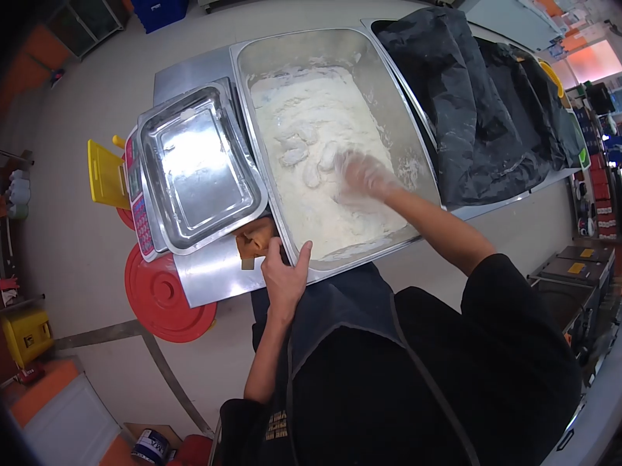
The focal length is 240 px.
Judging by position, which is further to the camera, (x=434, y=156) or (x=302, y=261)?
(x=434, y=156)

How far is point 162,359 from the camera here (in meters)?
1.273

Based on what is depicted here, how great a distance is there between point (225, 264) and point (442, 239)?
0.446 meters

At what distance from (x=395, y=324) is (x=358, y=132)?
460 millimetres

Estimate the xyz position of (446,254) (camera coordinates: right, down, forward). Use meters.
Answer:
(0.218, 0.033, 0.342)

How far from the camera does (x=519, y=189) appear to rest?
0.442 m

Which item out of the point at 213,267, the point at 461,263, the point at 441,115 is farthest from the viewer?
the point at 213,267

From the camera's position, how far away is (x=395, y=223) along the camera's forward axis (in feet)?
1.730

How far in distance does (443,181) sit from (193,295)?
601 mm

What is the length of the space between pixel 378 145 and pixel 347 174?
0.506 feet

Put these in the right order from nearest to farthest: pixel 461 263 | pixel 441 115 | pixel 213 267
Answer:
1. pixel 461 263
2. pixel 441 115
3. pixel 213 267

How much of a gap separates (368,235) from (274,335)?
0.290 meters

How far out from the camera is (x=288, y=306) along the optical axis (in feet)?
1.221

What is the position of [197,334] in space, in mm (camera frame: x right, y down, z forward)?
(-526, 450, 930)

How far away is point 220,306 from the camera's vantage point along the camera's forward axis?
4.310 feet

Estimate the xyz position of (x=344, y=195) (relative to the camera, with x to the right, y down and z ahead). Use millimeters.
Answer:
(70, -79, 494)

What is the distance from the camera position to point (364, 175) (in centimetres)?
44.3

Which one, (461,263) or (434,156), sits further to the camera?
(434,156)

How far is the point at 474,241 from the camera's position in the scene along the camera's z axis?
0.297 metres

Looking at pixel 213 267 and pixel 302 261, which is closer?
pixel 302 261

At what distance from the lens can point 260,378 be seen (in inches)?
13.92

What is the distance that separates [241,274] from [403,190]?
0.387m

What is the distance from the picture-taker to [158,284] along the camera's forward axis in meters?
0.886
